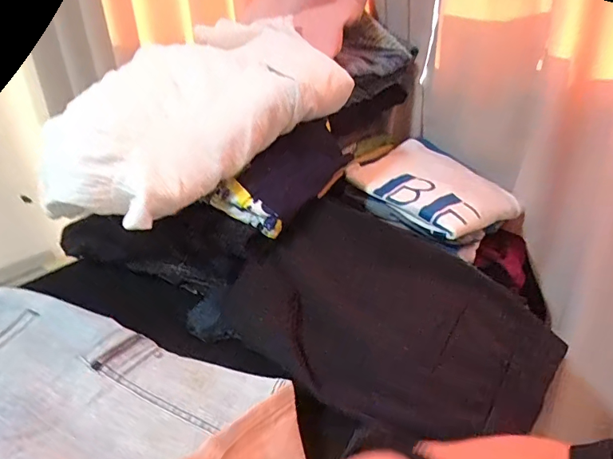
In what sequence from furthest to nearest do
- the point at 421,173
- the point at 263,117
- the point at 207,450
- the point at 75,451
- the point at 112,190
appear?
the point at 421,173 → the point at 263,117 → the point at 112,190 → the point at 75,451 → the point at 207,450

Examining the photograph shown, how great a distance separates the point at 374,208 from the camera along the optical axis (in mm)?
704

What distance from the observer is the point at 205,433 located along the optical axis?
440mm

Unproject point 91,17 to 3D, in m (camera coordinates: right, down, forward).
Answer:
(-0.535, -0.529, 1.111)

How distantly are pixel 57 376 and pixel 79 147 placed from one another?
9.99 inches

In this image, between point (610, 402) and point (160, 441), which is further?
point (610, 402)

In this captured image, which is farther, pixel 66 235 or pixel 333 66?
pixel 66 235

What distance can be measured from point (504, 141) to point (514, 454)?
801 millimetres

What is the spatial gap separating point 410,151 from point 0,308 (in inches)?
27.12

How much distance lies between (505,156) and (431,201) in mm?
448

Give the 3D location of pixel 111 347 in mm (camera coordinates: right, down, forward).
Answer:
(-225, 136, 515)

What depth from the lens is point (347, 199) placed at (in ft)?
2.335

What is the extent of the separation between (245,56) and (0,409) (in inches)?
19.17

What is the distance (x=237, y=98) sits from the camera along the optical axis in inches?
21.17

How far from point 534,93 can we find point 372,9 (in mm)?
335

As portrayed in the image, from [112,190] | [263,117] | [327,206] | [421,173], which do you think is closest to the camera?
[112,190]

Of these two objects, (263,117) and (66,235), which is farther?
(66,235)

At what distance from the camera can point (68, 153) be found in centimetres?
49.8

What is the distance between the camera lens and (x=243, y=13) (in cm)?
86.0

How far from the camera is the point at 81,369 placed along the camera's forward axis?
493 millimetres

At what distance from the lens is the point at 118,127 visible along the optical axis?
52.2 centimetres

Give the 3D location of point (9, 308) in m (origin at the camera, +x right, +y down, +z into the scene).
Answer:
(-0.399, 0.107, 0.600)

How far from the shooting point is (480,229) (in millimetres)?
697
